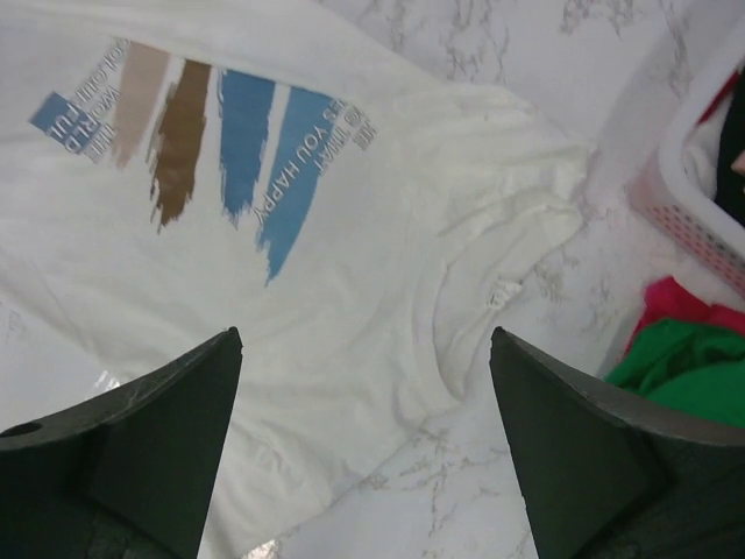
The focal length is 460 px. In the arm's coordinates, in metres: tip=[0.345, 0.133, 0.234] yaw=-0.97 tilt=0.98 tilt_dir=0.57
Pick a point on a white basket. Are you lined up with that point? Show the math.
White basket: pixel (723, 238)
Going straight down, the gripper lands at: (356, 337)
Error right in the picture ≈ 0.226 m
Error up in the picture ≈ 0.059 m
Picture right, in the arm's axes = (cos(yaw), sin(yaw)) = (cos(-0.97), sin(-0.97)) = (0.565, -0.825)
Picture up, in the arm's axes = (-sin(yaw), cos(yaw)) = (0.825, 0.565)
Move = error right × picture right + error up × picture up = 0.226 × (0.565, -0.825) + 0.059 × (0.825, 0.565) = (0.176, -0.153) m
Target = tip + move = (0.345, 0.133) + (0.176, -0.153) = (0.521, -0.020) m
Length of the move = √(0.176² + (-0.153)²) = 0.233 m
Lined up (within 0.02 m)? 0.233 ≥ 0.02, so no
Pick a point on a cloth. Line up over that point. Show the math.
Cloth: pixel (226, 163)
Going straight down, the gripper lands at: (356, 337)
Error right in the picture ≈ -0.106 m
Error up in the picture ≈ 0.141 m
Picture right, in the arm's axes = (cos(yaw), sin(yaw)) = (cos(-0.97), sin(-0.97)) = (0.565, -0.825)
Picture up, in the arm's axes = (-sin(yaw), cos(yaw)) = (0.825, 0.565)
Move = error right × picture right + error up × picture up = -0.106 × (0.565, -0.825) + 0.141 × (0.825, 0.565) = (0.056, 0.167) m
Target = tip + move = (0.345, 0.133) + (0.056, 0.167) = (0.401, 0.300) m
Length of the move = √(0.056² + 0.167²) = 0.176 m
Lined up before the move (within 0.02 m)? 0.176 ≥ 0.02, so no
